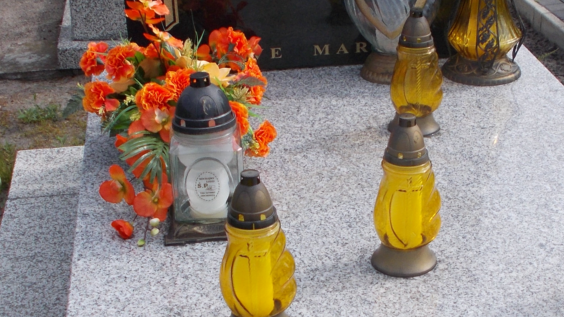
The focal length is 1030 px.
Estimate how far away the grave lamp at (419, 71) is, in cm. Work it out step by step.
Opposite edges: (420, 8), (420, 130)
Physical size ≈ 24.8 cm
Size in the image = 130 − 8 = 122 px
Depth = focal length × physical size / size in the image = 1030 × 24.8 / 122 = 209.4 cm
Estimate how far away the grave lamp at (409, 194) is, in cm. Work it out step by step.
Opposite edges: (410, 114), (403, 277)
Physical size ≈ 25.9 cm
Size in the image = √((410 − 403)² + (277 − 114)²) = 163 px
Depth = focal length × physical size / size in the image = 1030 × 25.9 / 163 = 163.7 cm
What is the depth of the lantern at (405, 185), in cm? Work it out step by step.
Opposite edges: (410, 113), (403, 277)
Physical size ≈ 25.9 cm
Size in the image = √((410 − 403)² + (277 − 113)²) = 164 px
Depth = focal length × physical size / size in the image = 1030 × 25.9 / 164 = 162.7 cm
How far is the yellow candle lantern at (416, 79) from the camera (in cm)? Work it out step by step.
Opposite edges: (419, 8), (419, 129)
Physical size ≈ 24.7 cm
Size in the image = 129 − 8 = 121 px
Depth = focal length × physical size / size in the image = 1030 × 24.7 / 121 = 210.3 cm
